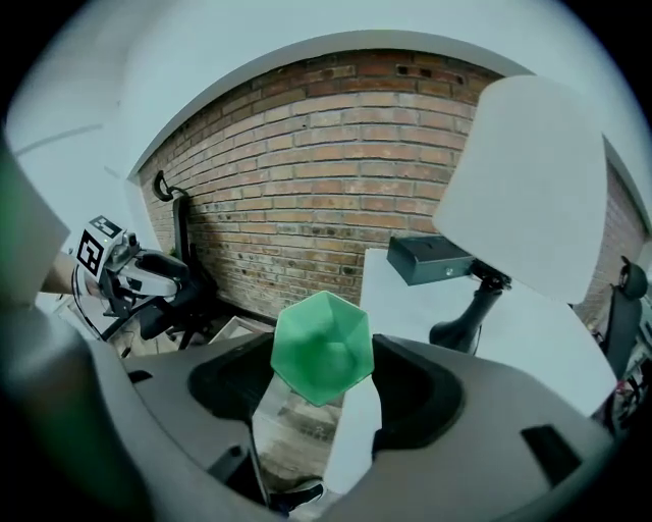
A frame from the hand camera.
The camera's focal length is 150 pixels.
Operator: depth from camera for point (300, 125)
(in centimetres) Round it. Number only.
Robot: 45
Operator: Could you estimate how far point (317, 163) is from the camera? (in centimetres) Round it. Number only.
Robot: 51
Operator: Can you tell how much farther the camera is from point (366, 228) than from point (375, 293)? (in centimetres) Round it. Number only.
Robot: 21
Operator: Need depth of point (202, 209) from the camera. (in centimetres) Round it. Number only.
Robot: 80
Operator: What is the distance between the camera and point (357, 288)? (in centimetres) Round it. Number only.
Robot: 72
Operator: What's the z-distance of point (356, 189) from the camera? (in centimetres) Round it. Number only.
Robot: 52
Operator: Measure the straight-line distance from point (375, 293) to point (356, 189). (in centimetres) Round it. Number only.
Robot: 37
Operator: How far apart are point (202, 209) and point (357, 288) in real space, point to point? (in centimetres) Round it. Number only.
Robot: 102
